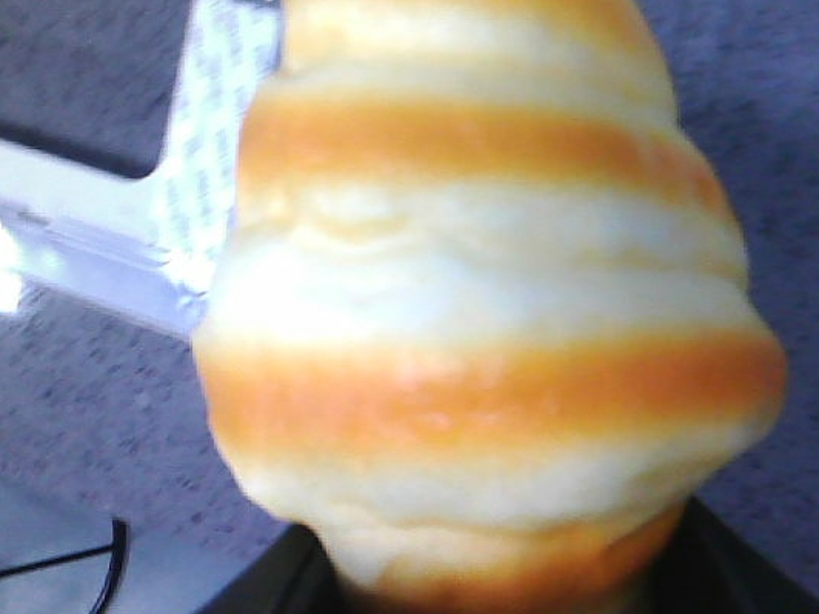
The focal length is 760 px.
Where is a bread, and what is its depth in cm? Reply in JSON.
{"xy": [484, 345], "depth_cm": 7.3}
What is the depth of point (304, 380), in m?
0.077
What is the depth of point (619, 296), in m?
0.078
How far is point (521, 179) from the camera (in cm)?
7.7
